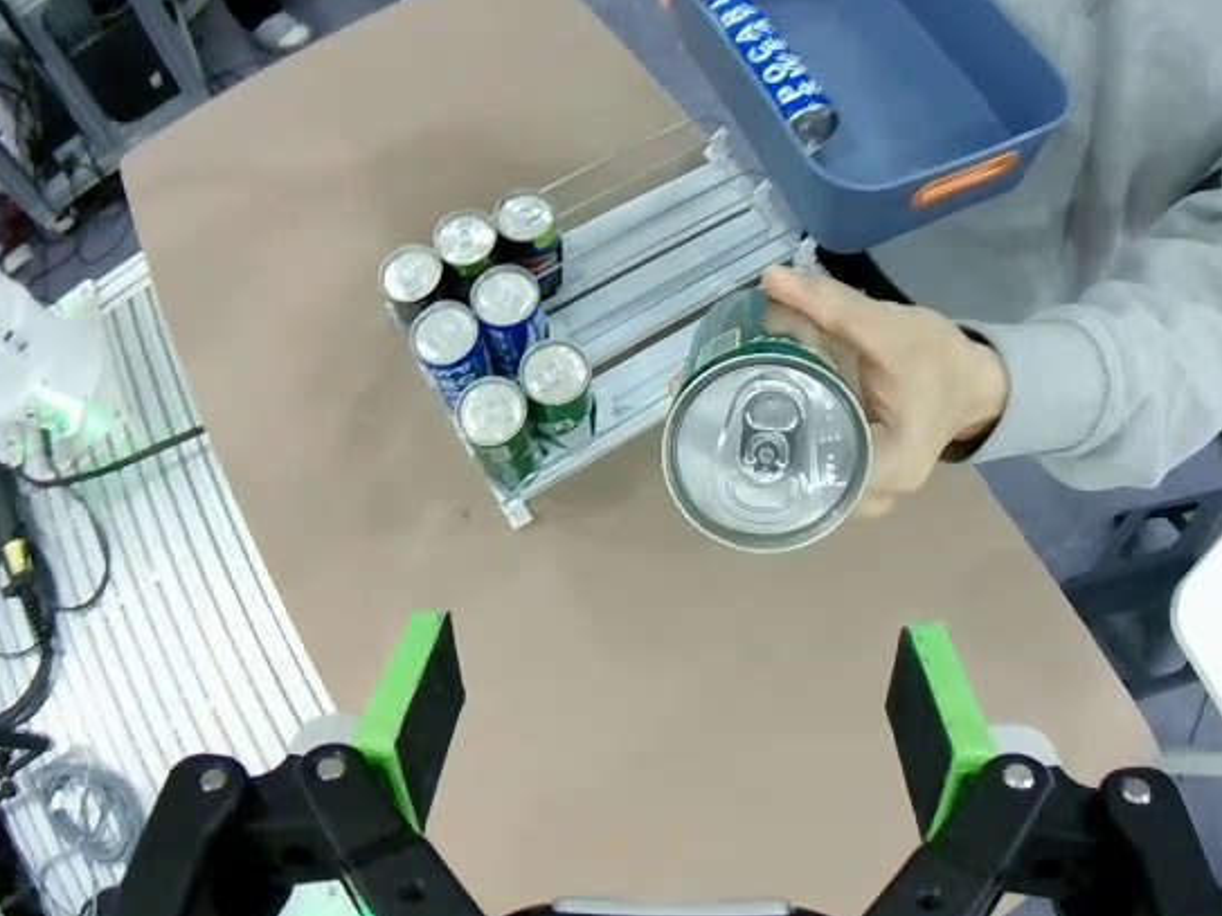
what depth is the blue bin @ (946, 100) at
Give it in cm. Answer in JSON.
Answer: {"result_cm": 56.2}
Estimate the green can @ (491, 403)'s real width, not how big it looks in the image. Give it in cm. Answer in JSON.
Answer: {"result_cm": 4.4}
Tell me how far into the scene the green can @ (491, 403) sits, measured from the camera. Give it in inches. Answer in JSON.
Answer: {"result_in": 22.4}
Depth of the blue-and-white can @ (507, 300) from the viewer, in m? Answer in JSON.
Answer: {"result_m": 0.599}
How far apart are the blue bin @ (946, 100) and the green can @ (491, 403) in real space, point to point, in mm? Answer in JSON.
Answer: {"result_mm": 410}
